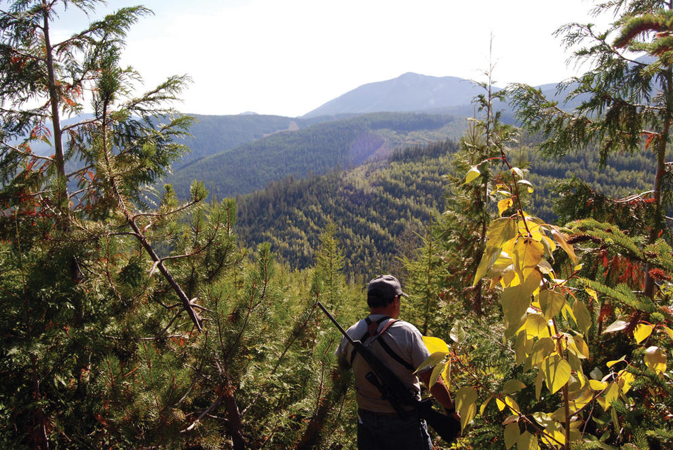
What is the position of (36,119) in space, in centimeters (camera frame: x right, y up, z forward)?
(-374, 132, 432)

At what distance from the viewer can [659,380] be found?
4.52 feet

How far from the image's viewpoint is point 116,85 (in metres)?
2.78

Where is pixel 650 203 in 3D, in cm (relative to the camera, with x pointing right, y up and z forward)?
(432, 29, 475)

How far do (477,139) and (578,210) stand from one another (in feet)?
15.2

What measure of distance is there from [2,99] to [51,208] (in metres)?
2.20

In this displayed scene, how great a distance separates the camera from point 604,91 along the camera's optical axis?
473 cm

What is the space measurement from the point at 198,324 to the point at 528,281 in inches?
130

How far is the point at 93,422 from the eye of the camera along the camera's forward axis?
11.6 feet

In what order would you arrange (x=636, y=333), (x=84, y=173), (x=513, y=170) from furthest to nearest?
(x=84, y=173)
(x=636, y=333)
(x=513, y=170)

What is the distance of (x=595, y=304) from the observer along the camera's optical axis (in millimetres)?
3252

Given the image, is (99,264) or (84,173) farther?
(84,173)

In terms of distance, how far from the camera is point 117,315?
337 centimetres

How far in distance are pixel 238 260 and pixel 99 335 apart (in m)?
1.48

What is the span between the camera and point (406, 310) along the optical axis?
9.37 meters

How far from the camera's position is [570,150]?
5434mm

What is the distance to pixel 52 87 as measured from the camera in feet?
14.0

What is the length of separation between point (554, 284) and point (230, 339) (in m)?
2.44

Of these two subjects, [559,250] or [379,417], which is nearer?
[379,417]

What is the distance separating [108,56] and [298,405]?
3.42 metres

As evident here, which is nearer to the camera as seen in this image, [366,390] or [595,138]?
[366,390]

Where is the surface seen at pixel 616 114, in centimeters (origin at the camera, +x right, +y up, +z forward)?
(387, 152, 479)

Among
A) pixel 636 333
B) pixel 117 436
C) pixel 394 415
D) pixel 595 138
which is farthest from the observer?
pixel 595 138
